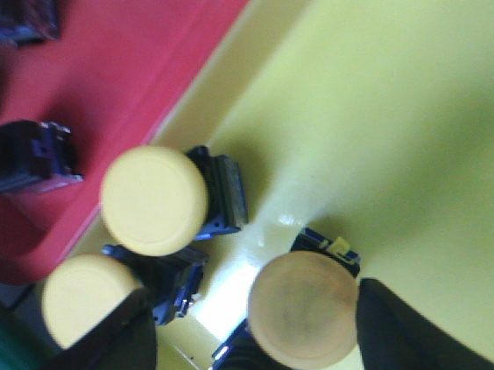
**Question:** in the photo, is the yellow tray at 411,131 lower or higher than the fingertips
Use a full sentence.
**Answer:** The yellow tray at 411,131 is higher in the photo.

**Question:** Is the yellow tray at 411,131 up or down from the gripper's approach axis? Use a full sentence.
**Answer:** In the tool frame, pointing straight at the yellow tray at 411,131 requires the gripper to move up.

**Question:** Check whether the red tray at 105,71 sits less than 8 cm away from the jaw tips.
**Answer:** No

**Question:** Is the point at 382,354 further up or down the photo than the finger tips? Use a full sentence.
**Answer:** The point at 382,354 is further down in the photo.

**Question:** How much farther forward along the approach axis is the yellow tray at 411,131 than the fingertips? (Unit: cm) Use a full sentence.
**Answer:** The approach-axis offset between the TCP and the yellow tray at 411,131 is 9.8 cm.

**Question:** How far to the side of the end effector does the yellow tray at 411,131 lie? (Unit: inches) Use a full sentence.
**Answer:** The left/right gap between the gripper fingers and the yellow tray at 411,131 measures 2.8 in to the right.

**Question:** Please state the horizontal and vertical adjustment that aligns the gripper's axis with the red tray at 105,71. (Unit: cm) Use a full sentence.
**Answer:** The in-plane displacement from the gripper axis to the red tray at 105,71 amounts to 8.0 cm to the left and 5.5 cm up.

